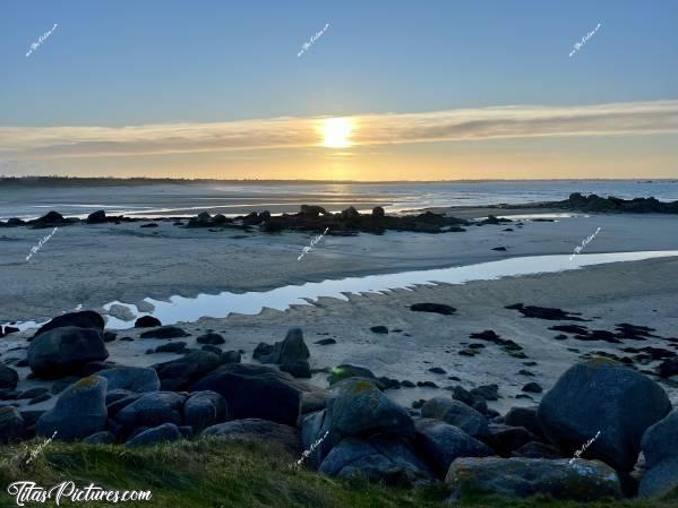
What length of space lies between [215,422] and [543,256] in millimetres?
30155

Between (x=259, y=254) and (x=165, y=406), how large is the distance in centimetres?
2411

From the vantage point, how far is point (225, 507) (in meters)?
6.71

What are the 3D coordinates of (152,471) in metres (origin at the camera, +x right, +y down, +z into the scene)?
(-2.04, 2.38, 7.11)

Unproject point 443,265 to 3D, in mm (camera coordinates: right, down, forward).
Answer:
(5258, 572, 32848)

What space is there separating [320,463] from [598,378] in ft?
15.1

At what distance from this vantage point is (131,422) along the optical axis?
10.5 metres

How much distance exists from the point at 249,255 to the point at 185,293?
946cm

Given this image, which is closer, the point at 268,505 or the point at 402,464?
the point at 268,505

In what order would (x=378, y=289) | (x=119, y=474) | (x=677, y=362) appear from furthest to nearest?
(x=378, y=289), (x=677, y=362), (x=119, y=474)

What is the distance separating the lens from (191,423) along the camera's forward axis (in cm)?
1066

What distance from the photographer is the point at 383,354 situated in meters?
16.7

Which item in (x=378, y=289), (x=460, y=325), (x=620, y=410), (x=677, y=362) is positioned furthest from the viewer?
(x=378, y=289)

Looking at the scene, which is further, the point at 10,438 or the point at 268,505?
the point at 10,438

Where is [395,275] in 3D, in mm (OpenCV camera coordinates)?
(2586, 983, 29721)

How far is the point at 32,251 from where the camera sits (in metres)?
34.4

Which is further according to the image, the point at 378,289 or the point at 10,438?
the point at 378,289

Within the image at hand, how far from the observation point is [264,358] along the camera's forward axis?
52.2ft

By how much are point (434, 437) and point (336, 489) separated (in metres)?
2.41

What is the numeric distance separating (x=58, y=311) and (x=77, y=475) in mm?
16268

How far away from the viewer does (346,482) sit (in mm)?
8430

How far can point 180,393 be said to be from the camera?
12.0 m

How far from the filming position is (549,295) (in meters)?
25.5
